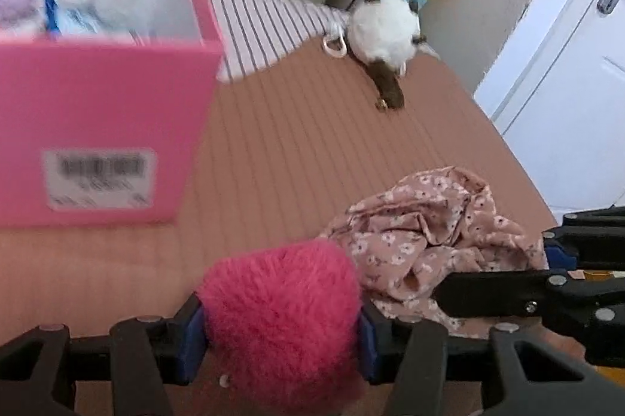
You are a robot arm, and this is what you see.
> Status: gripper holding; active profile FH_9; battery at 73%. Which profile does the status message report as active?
The active profile is FH_9.
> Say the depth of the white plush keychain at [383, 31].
approximately 40.4 cm
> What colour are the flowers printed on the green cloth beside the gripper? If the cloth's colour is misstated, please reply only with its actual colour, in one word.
Pink
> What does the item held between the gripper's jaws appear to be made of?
It appears to be made of soft, fluffy faux fur.
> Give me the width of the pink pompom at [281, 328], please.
approximately 4.7 cm
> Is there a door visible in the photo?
Yes, there is.
